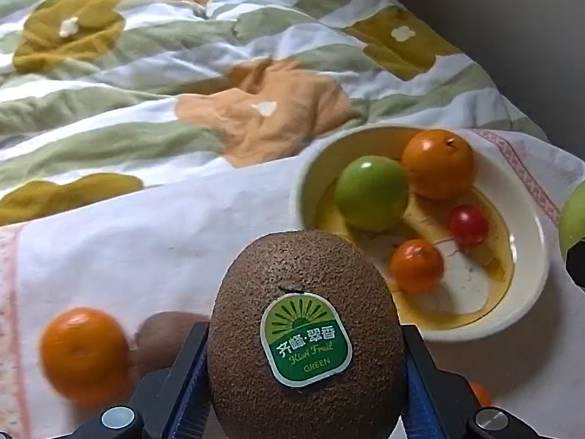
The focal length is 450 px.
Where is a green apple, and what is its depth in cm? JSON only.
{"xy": [370, 198], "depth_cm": 30.1}
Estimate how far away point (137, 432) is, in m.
0.073
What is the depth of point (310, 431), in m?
0.085
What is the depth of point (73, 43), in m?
0.725
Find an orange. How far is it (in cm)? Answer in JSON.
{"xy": [438, 162], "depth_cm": 32.3}
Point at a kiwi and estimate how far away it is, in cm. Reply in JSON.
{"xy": [306, 292], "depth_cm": 9.5}
